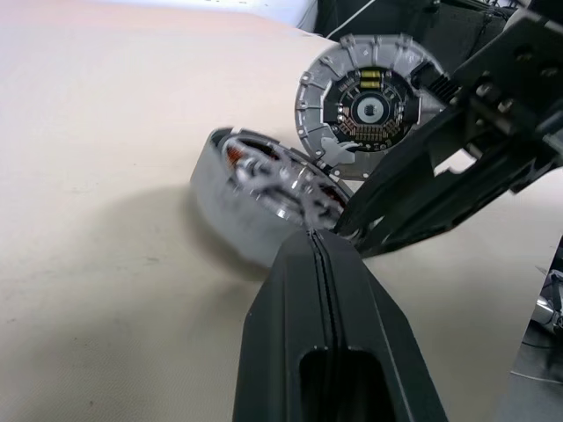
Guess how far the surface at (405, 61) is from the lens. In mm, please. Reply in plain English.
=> From where the picture was taken, the surface at (405, 61) is about 154 mm away.
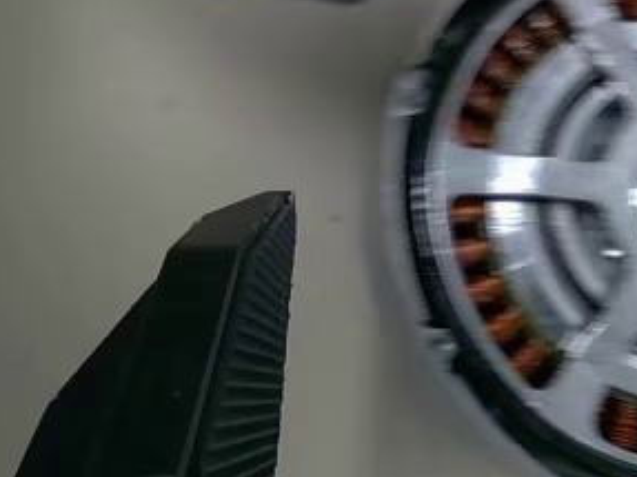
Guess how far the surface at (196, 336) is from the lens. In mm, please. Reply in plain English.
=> From where the picture was taken, the surface at (196, 336) is about 71 mm away.
